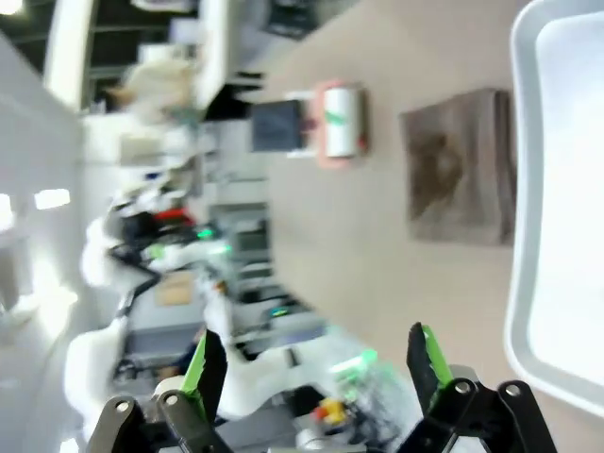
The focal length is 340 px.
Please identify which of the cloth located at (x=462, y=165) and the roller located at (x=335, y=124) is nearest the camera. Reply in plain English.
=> The nearer to the camera, of the cloth located at (x=462, y=165) and the roller located at (x=335, y=124), is the cloth.
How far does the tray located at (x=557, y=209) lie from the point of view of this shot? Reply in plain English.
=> The depth at the tray located at (x=557, y=209) is 24.9 cm.
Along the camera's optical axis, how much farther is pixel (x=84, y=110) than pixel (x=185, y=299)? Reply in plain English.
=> How much farther pixel (x=84, y=110) is than pixel (x=185, y=299) from the camera: 110.6 cm.
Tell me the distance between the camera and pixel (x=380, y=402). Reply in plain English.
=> From the viewpoint of this photo, pixel (x=380, y=402) is 75.3 cm away.
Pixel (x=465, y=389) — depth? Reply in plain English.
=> Pixel (x=465, y=389) lies at roughly 8.8 cm from the camera.
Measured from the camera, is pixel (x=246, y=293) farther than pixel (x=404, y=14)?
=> Yep.
